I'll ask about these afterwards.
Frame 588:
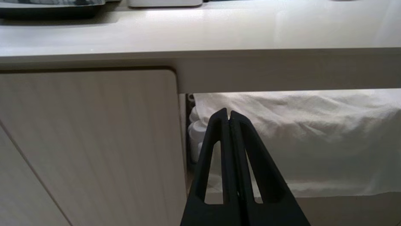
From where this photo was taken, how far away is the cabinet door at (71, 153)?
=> around 703 mm
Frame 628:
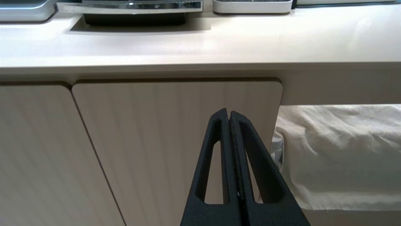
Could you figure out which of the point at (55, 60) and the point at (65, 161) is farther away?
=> the point at (65, 161)
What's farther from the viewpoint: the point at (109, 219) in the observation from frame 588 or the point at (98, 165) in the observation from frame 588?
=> the point at (109, 219) in the observation from frame 588
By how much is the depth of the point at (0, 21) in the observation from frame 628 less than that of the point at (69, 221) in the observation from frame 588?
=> 269 mm
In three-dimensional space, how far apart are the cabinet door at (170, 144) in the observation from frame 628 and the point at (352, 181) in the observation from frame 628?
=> around 600 mm
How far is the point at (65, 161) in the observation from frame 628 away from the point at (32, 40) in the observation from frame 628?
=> around 277 mm
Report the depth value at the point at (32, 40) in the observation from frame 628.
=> around 583 mm
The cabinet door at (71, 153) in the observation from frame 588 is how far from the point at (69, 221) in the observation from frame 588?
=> around 361 mm
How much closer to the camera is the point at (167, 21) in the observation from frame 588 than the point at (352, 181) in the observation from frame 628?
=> 197 mm
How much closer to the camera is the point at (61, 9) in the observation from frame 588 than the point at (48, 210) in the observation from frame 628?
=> 162 mm
